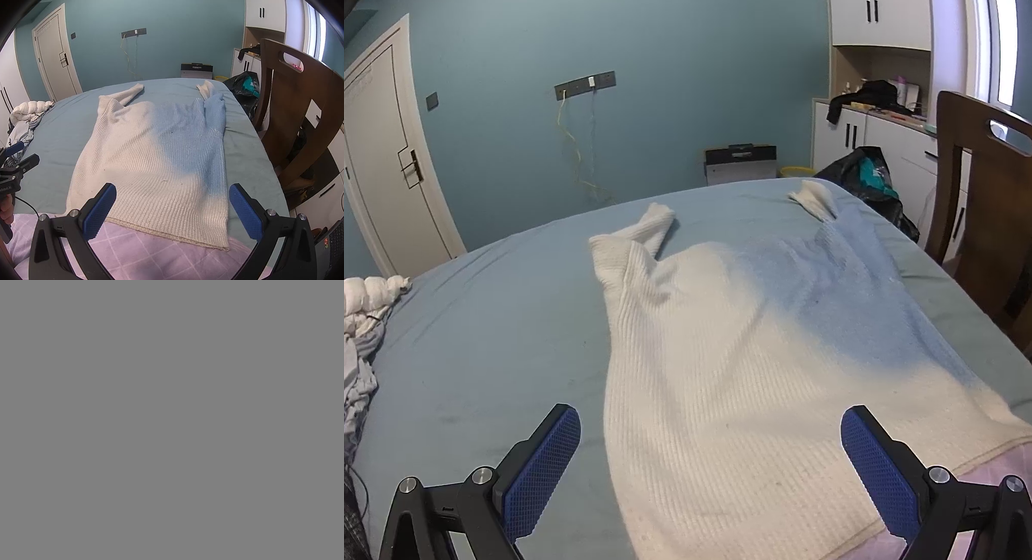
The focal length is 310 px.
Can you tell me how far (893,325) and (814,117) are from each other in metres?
1.950

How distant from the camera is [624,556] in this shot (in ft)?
0.827

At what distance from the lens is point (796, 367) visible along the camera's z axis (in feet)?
1.379

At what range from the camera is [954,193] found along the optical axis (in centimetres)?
52.6

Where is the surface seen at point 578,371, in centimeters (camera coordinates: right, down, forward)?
(-18.8, 15.1, 49.8)

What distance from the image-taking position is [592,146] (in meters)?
1.729

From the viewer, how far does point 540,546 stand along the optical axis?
25.8 cm

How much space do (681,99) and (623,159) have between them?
51.5 cm

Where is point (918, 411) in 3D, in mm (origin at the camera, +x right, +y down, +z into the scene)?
(238, 130, 240)

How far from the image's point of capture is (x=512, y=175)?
5.549 feet

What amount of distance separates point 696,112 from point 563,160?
847mm

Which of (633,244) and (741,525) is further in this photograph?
(633,244)

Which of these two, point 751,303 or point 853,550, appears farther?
point 751,303

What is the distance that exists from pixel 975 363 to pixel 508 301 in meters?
1.008

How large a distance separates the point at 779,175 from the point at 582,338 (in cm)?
185.6

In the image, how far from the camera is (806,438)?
0.940 feet

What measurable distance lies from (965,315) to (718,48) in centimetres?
185.9

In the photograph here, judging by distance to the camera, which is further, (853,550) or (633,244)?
(633,244)

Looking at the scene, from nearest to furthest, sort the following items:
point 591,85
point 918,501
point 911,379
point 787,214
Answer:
point 918,501
point 911,379
point 787,214
point 591,85

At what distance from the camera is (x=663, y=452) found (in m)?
0.332

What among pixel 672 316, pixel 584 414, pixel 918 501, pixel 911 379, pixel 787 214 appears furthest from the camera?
pixel 787 214

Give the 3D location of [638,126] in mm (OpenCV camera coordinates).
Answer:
(-303, -926, 1727)

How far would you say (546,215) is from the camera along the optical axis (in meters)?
1.897
